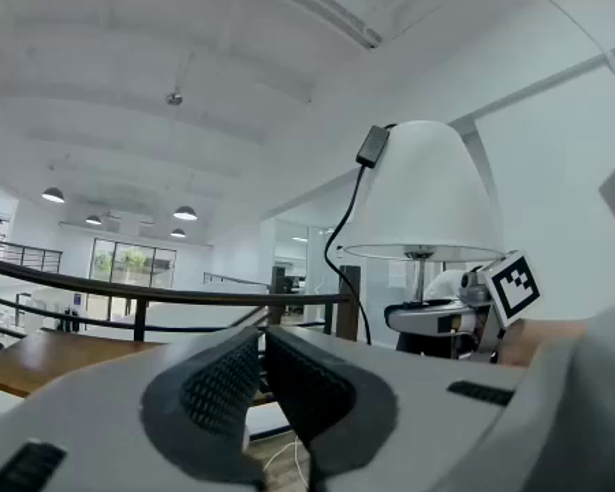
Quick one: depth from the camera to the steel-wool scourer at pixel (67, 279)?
I don't see any steel-wool scourer in this image.
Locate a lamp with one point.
(421, 200)
